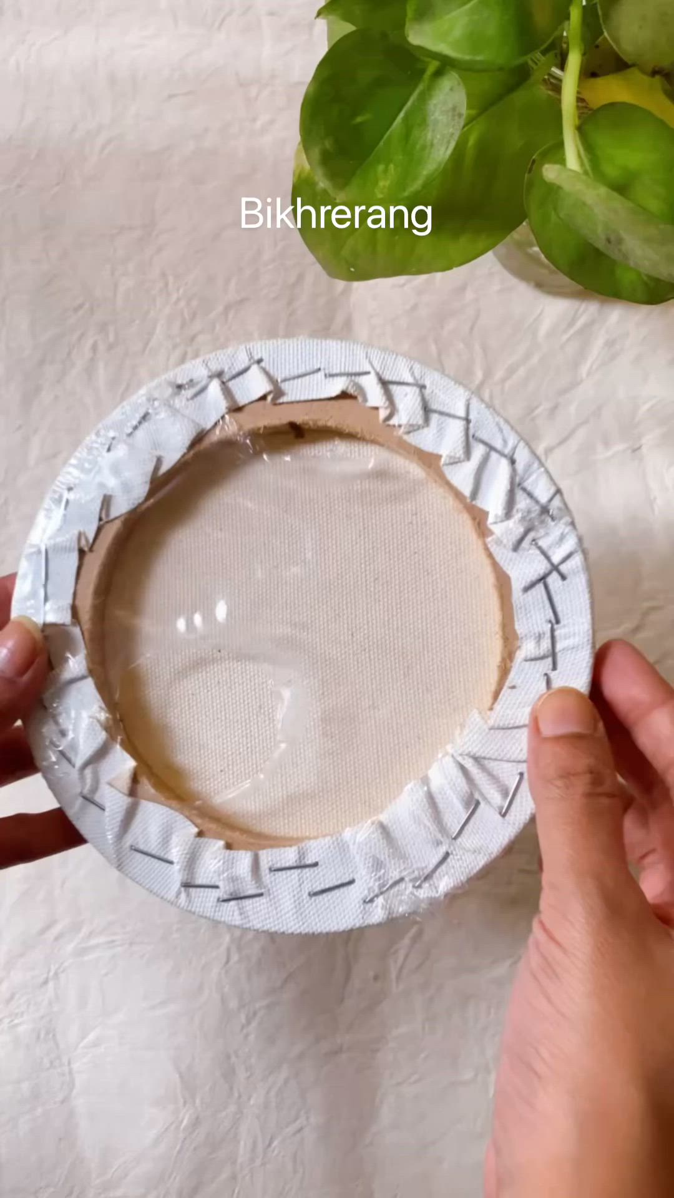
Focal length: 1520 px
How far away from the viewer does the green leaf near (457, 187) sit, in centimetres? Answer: ~41.0 cm
